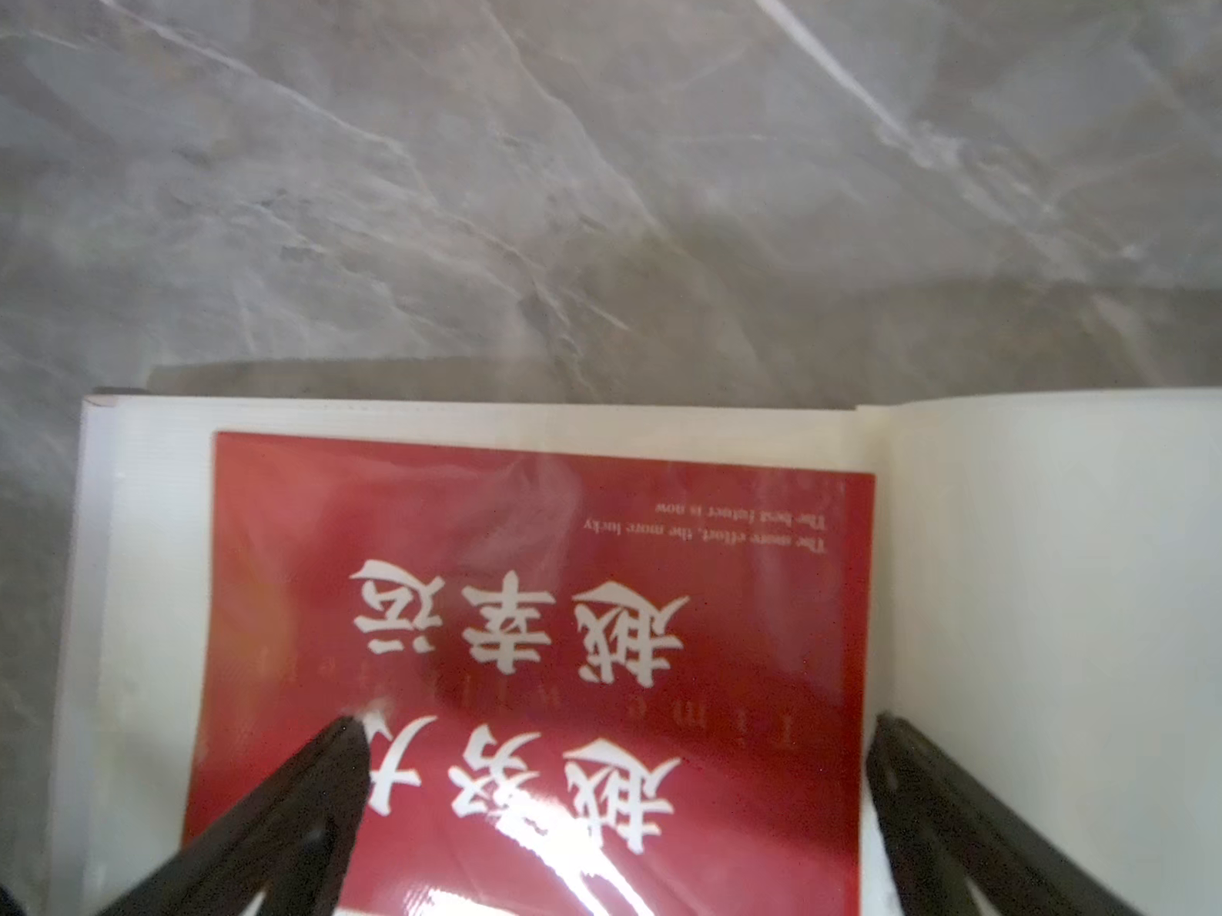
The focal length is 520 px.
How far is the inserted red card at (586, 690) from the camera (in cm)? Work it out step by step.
Real span ≈ 14.3 cm
Endpoints: (205, 667), (862, 708)
Span in the image = √((862 − 205)² + (708 − 667)²) = 658 px
Depth = focal length × real span ÷ span in the image = 520 × 14.3 ÷ 658 = 11.3 cm
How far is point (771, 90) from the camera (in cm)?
12.2
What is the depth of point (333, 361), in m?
0.127
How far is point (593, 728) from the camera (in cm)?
10.6
